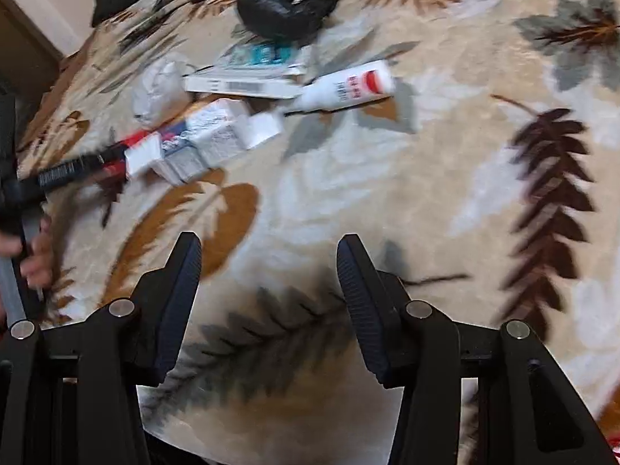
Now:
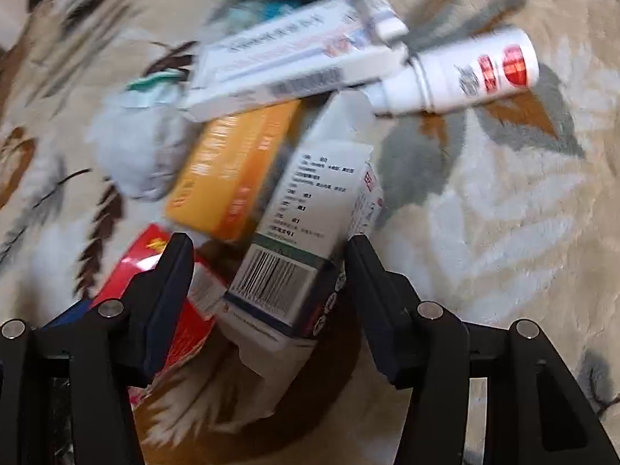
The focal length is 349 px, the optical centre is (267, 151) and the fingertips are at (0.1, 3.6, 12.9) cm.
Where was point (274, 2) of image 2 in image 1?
[261, 45]
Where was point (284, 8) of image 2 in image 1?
[264, 50]
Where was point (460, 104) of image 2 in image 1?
[342, 105]
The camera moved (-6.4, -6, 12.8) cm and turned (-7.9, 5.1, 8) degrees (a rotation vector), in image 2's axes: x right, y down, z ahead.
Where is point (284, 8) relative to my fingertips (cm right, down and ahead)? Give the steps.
Match in image 1: (264, 50)
Lens distortion: small
Without the rotation = (264, 50) rotated by (7.9, -5.1, -8) degrees = (214, -2)
Disparity in x = 214 − 284 = -70 px
Pixels from centre = 214 − 267 = -53 px
Depth = (focal length × move right − pixels from centre × move ahead) ÷ disparity = (349 × (-6.4) − (-53) × 12.8) ÷ (-70) = (-2233.6 − (-678.4)) ÷ (-70) = -1555.2 ÷ (-70) = 22.2 cm
Right of the camera ≈ 1.1 cm
Down from the camera ≈ -9.6 cm
From the fingertips = (right, down, depth) − fingertips = (1.1, -9.6, 22.2) − (0.1, 3.6, 12.9) = (1.0, -13.2, 9.3) cm
Between the fingers? no
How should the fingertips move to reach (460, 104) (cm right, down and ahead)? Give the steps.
Match in image 1: (342, 105)
Lens distortion: too large to triangulate
Depth ≈ 14.2 cm
Right of the camera ≈ 8.8 cm
Down from the camera ≈ -2.2 cm
From the fingertips = (right, down, depth) − fingertips = (8.8, -2.2, 14.2) − (0.1, 3.6, 12.9) = (8.7, -5.8, 1.3) cm
Between the fingers? no
